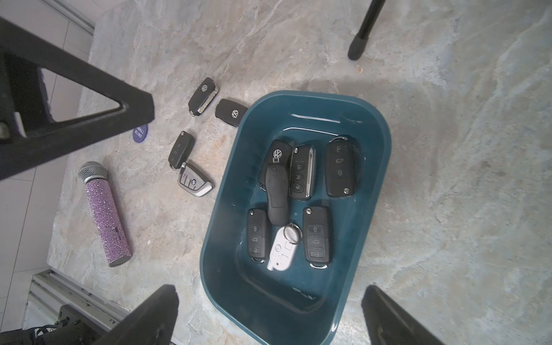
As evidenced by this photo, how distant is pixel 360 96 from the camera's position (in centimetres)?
25.1

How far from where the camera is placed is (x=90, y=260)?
0.47 meters

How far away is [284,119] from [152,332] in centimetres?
24.2

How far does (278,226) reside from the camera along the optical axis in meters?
0.27

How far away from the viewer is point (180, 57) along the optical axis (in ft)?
1.39

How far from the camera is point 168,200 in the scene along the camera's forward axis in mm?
380

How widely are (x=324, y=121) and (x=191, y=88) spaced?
0.29 metres

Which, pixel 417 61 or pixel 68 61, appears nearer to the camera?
pixel 68 61

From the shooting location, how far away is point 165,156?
402mm

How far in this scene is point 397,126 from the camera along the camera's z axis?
22.9cm

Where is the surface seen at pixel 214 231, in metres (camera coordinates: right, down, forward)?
(-0.068, 0.059, 0.247)

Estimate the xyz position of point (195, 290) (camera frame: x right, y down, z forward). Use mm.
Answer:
(-119, 167, 321)

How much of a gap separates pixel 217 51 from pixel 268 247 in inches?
13.98

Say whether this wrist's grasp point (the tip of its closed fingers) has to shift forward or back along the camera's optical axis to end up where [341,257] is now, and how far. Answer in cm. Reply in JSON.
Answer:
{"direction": "forward", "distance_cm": 13.2}

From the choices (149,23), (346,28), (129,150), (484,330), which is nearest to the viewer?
(484,330)

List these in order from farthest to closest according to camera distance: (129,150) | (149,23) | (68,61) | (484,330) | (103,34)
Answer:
(103,34) > (149,23) > (129,150) > (484,330) > (68,61)

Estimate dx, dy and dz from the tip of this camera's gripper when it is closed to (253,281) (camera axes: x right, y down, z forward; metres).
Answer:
(-0.020, 0.079, 0.178)

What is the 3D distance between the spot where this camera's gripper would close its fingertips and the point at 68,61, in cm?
15.7

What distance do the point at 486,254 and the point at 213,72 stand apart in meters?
0.45

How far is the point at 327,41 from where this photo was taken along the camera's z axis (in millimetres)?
281

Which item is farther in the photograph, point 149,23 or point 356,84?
point 149,23

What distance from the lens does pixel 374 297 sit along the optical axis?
0.08 m

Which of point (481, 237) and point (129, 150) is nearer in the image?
point (481, 237)

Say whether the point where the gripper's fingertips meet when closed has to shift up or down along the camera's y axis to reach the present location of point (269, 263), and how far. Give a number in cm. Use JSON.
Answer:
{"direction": "down", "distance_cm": 5.2}

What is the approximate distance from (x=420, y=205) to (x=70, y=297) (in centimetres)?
73.0

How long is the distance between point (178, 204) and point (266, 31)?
0.33m

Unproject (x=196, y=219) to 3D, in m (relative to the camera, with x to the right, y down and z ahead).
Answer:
(-0.126, 0.061, 0.343)
